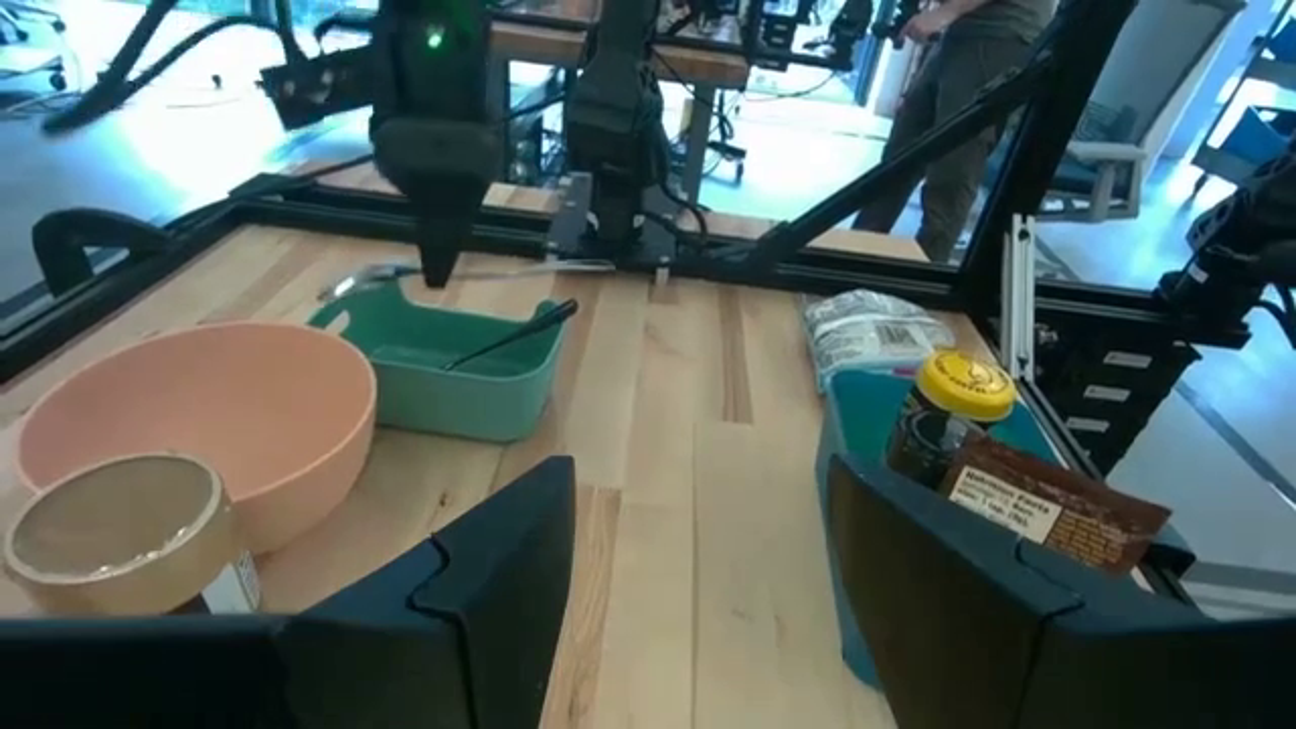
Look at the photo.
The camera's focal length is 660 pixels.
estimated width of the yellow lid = 47mm
